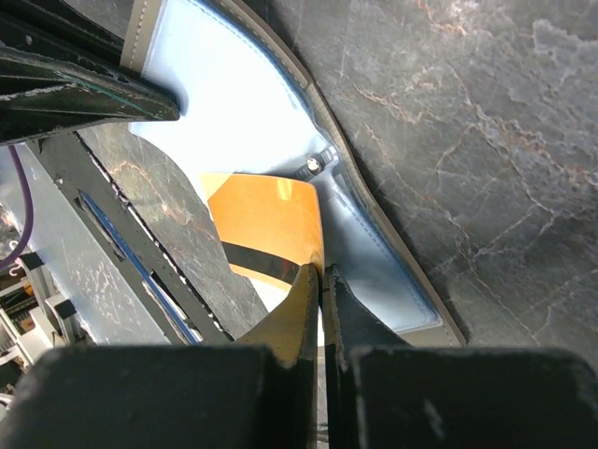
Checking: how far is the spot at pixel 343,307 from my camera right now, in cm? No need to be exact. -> 10cm
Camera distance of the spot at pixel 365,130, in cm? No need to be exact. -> 12cm
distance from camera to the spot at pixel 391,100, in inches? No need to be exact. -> 4in
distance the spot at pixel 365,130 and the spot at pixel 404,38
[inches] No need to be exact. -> 1in
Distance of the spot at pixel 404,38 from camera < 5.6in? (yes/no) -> yes
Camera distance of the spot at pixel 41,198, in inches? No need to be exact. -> 20in
